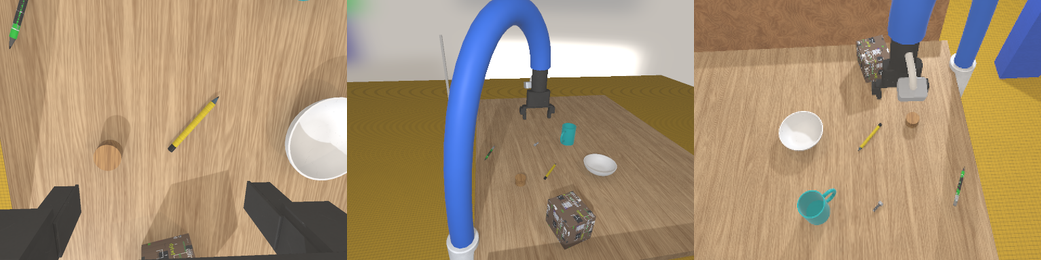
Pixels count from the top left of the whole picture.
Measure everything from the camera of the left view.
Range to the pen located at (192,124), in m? Maybe 0.347 meters.
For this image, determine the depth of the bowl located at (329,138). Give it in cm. Its depth is about 39.2 centimeters.
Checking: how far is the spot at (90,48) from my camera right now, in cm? It's about 30.7 centimeters away.
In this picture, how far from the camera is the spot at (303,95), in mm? It's roughly 370 millimeters from the lens.
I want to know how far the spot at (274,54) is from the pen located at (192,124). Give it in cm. Roughly 16.6 centimeters.
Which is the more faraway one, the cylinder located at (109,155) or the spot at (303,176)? The more distant is the spot at (303,176).
